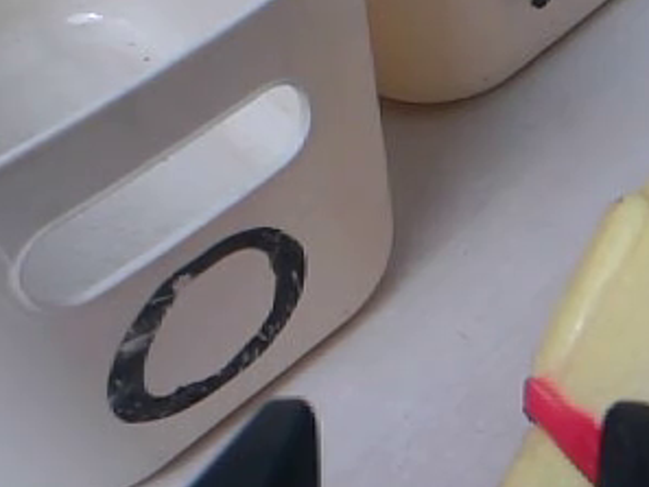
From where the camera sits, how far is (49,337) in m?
0.262

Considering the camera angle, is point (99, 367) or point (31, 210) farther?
point (99, 367)

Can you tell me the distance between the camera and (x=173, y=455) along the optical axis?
1.086 ft

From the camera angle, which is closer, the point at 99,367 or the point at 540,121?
the point at 99,367

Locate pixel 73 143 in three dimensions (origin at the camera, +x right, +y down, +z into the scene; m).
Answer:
(-0.051, -0.021, 0.228)

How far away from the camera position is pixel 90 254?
396 mm

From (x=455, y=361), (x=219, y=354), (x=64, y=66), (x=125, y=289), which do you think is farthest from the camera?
(x=64, y=66)

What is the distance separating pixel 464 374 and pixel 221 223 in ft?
0.338

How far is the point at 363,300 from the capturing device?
353mm

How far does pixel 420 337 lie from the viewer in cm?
35.0

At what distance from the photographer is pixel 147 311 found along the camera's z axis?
0.916 feet

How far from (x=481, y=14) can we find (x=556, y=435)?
0.191 meters

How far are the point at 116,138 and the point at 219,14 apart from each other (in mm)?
195

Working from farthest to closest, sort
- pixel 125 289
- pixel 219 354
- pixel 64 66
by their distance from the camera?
pixel 64 66, pixel 219 354, pixel 125 289

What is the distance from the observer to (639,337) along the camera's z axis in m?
0.225

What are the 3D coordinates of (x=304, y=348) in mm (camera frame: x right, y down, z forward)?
(-6, 33, 343)

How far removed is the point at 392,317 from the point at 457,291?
2.4 cm

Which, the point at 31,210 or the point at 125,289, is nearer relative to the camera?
the point at 31,210

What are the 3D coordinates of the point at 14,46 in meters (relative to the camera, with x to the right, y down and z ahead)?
(-0.132, -0.085, 0.479)

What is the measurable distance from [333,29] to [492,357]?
0.417 ft

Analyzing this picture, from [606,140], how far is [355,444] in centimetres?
14.8

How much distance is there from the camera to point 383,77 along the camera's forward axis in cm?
40.4

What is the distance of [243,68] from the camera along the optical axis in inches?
9.74
